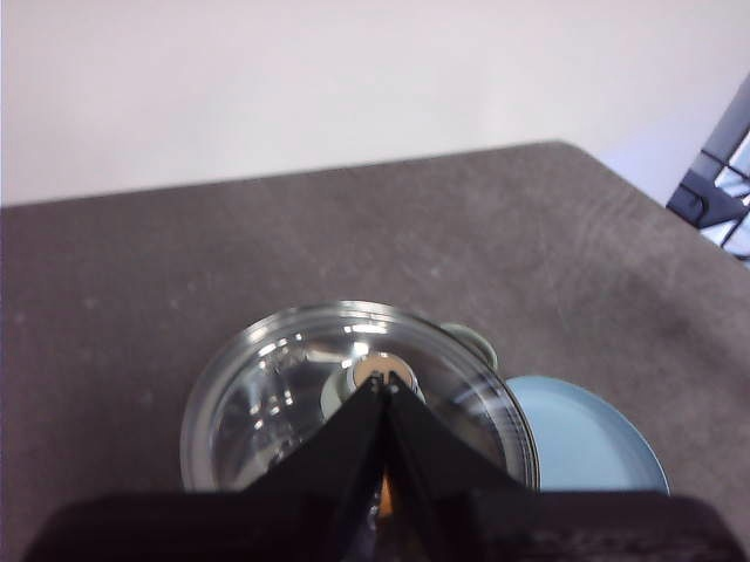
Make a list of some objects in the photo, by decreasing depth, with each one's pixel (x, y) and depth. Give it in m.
- light blue plate: [583, 443]; 0.566 m
- round container: [261, 397]; 0.396 m

